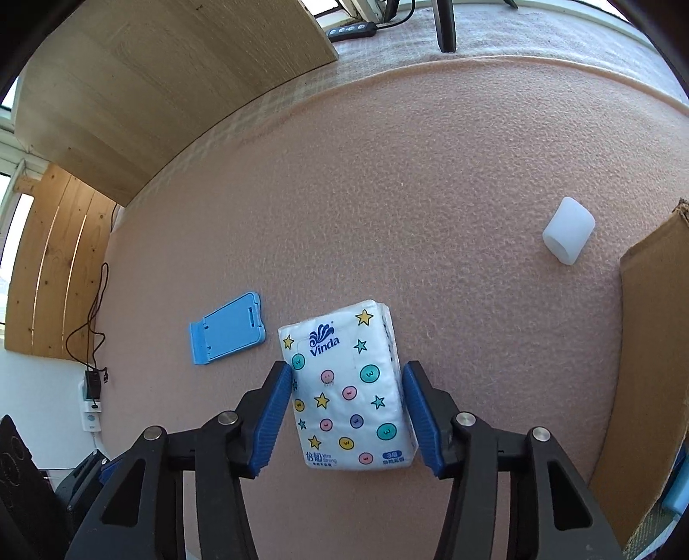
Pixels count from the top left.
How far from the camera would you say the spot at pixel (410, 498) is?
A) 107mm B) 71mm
A
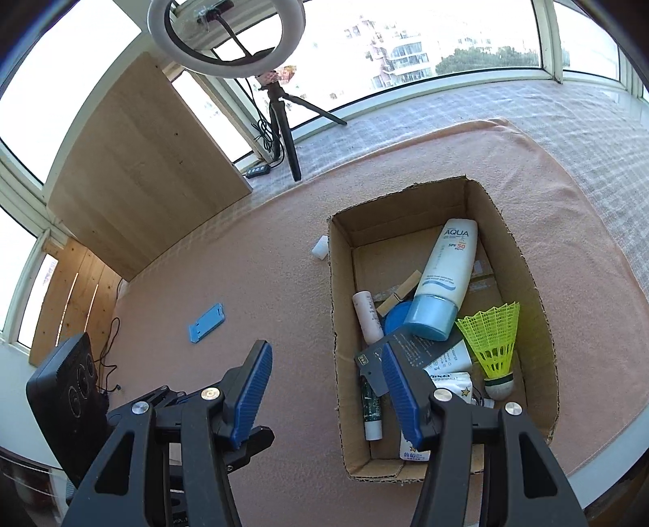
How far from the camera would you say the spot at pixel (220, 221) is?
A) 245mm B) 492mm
B
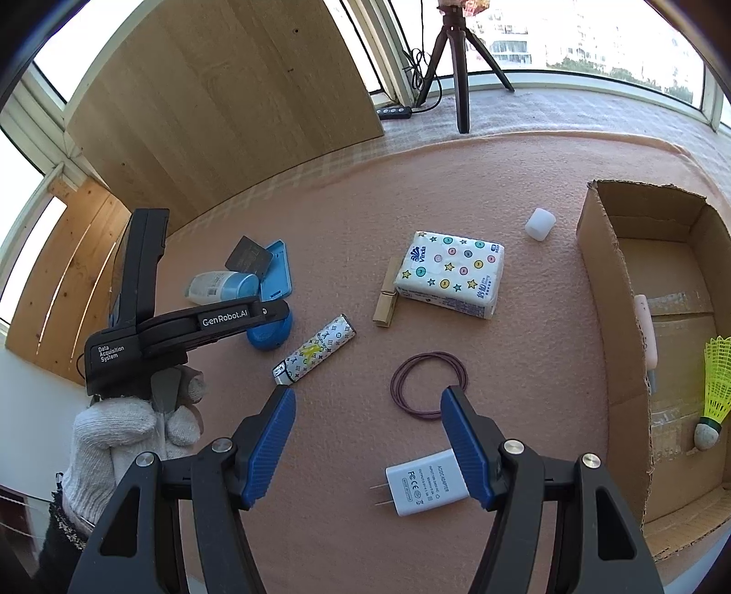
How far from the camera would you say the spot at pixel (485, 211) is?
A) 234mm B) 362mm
A
